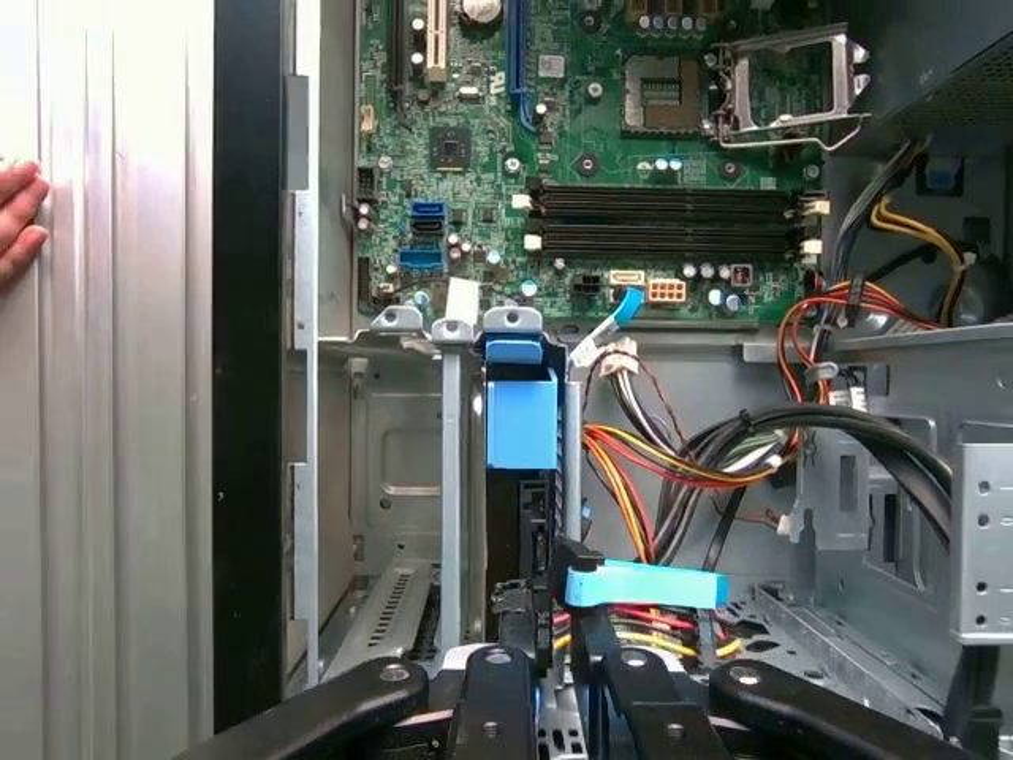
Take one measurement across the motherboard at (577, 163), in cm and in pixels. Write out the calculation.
True size ≈ 24.3 cm
Edges: (358, 163), (820, 163)
Apparent size = 820 − 358 = 462 px
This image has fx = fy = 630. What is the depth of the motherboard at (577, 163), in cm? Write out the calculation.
Depth = focal length × true size ÷ apparent size = 630 × 24.3 ÷ 462 = 33.1 cm
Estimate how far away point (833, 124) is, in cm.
30.9
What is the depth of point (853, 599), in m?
0.303
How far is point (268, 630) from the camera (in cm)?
16.9
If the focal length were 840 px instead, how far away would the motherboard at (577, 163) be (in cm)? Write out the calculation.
Depth = focal length × true size ÷ apparent size = 840 × 24.3 ÷ 462 = 44.2 cm
